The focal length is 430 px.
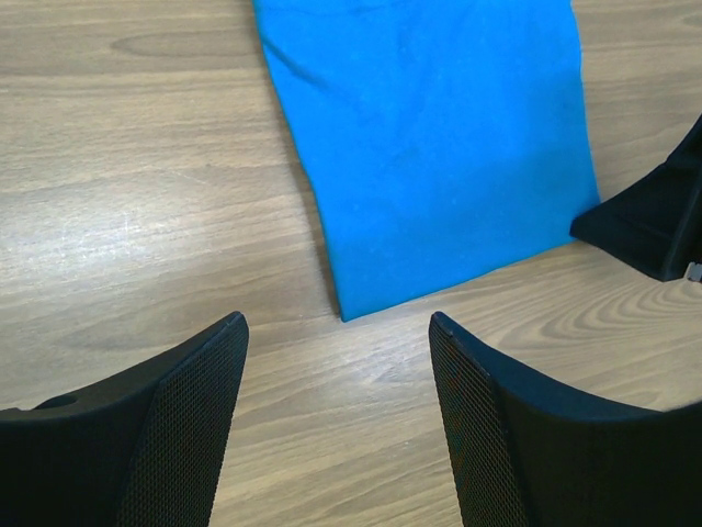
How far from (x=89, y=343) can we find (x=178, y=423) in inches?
6.55

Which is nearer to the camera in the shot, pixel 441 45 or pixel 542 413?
pixel 542 413

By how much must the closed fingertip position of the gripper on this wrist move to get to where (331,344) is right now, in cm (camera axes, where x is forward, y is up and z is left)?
(11.2, -2.7, 0.7)

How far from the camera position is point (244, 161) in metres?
0.24

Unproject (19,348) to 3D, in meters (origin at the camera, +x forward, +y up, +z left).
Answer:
(0.215, -0.040, 0.170)

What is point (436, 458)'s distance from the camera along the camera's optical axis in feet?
0.93

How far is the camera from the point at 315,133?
243 millimetres

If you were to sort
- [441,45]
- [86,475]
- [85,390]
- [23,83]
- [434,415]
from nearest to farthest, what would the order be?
[86,475] < [85,390] < [23,83] < [441,45] < [434,415]

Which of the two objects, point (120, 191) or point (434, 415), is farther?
point (434, 415)

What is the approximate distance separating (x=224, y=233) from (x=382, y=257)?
3.62 inches

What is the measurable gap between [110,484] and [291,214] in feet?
0.64

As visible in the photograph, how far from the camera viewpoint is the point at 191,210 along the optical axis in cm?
23.7

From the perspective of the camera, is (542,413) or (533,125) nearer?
(542,413)

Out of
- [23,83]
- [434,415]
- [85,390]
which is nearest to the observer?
[85,390]

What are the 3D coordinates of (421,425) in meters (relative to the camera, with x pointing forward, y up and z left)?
(0.281, -0.103, -0.044)

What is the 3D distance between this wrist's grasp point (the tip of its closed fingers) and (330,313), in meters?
0.11

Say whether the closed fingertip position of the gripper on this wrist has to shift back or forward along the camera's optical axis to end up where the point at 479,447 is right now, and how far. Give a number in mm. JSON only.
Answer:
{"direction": "back", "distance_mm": 57}

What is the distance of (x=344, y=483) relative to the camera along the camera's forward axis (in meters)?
0.27

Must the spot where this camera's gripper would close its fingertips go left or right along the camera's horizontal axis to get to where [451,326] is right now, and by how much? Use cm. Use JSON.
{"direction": "right", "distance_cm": 3.5}

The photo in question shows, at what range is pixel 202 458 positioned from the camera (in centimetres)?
10.6

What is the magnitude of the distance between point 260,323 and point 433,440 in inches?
5.48

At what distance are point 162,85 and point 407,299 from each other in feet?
0.60

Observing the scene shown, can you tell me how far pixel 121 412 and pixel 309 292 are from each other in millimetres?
187

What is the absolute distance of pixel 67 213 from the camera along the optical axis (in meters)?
0.22

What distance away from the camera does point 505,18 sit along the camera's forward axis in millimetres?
270

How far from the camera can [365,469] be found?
10.65 inches

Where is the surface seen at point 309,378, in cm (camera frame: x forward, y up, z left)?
(25.8, -6.6, 2.6)
